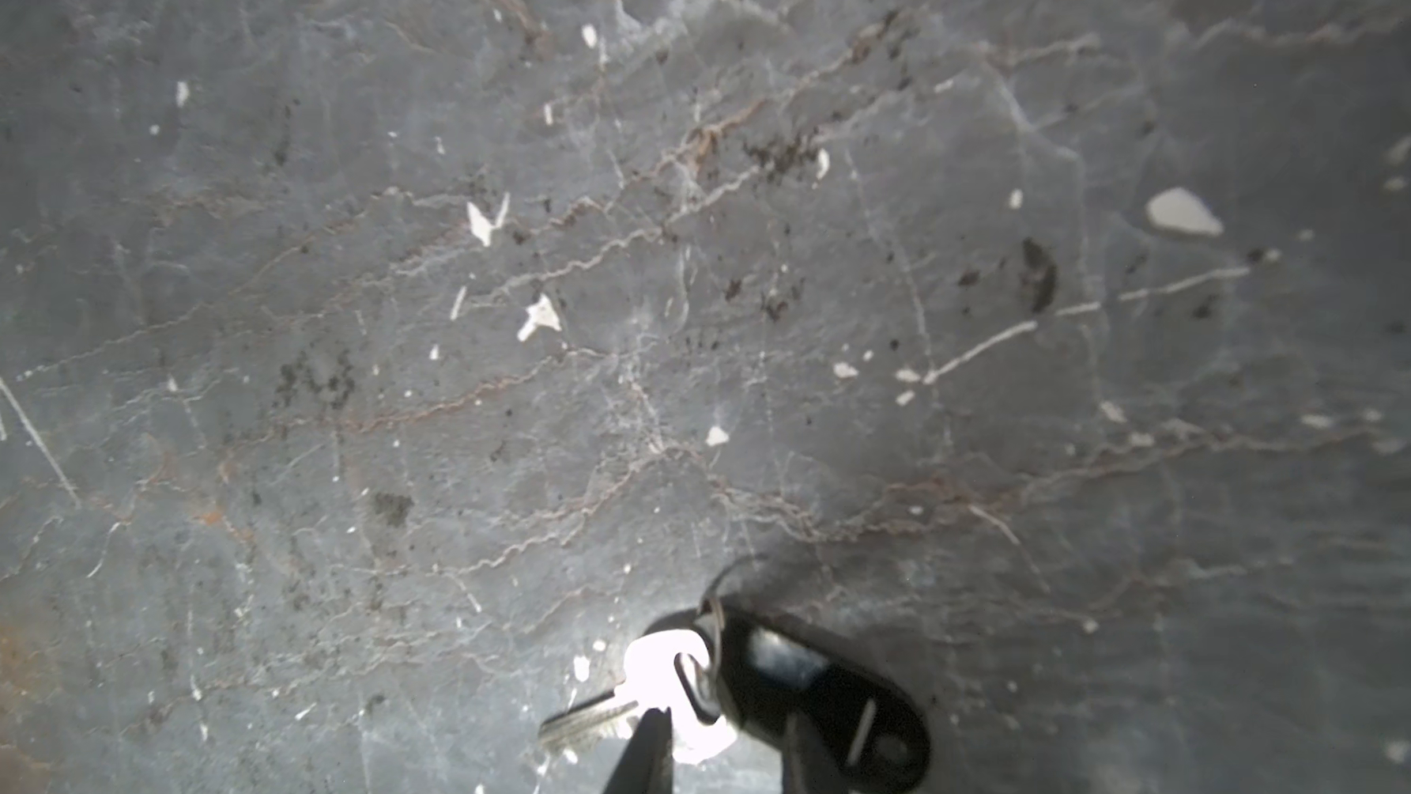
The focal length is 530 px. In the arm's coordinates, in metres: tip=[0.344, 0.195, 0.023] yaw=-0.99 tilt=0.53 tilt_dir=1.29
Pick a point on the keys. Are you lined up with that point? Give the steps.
Keys: pixel (820, 695)
Spot straight below the gripper: (740, 700)
Error right in the picture ≈ 0.016 m
Error up in the picture ≈ 0.004 m
Picture right, in the arm's axes = (cos(yaw), sin(yaw)) = (cos(-0.99), sin(-0.99)) = (0.549, -0.836)
Picture up, in the arm's axes = (-sin(yaw), cos(yaw)) = (0.836, 0.549)
Move = error right × picture right + error up × picture up = 0.016 × (0.549, -0.836) + 0.004 × (0.836, 0.549) = (0.012, -0.011) m
New position = tip + move = (0.344, 0.195) + (0.012, -0.011) = (0.356, 0.184) m
Distance to move = √(0.012² + (-0.011)²) = 0.016 m
Lined up (within 0.02 m)? 0.016 < 0.02, so yes
